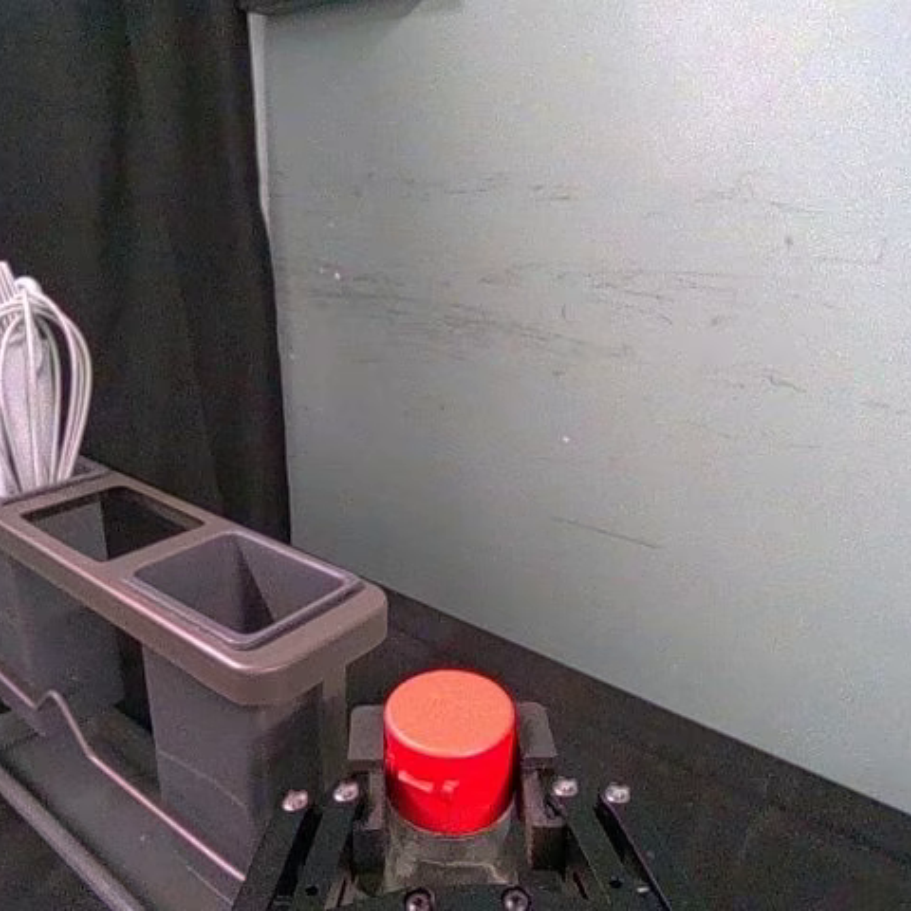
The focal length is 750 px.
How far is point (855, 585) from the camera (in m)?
0.633
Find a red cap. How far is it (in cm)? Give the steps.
Position in the image: (450, 720)
Endpoints: (449, 670), (449, 834)
Size in pixels = 834 − 670 = 164 px
True size ≈ 2.9 cm
Distance from the camera = focal length × true size ÷ size in pixels = 750 × 2.9 ÷ 164 = 13.3 cm
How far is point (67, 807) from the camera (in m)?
0.352
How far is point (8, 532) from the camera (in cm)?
28.0
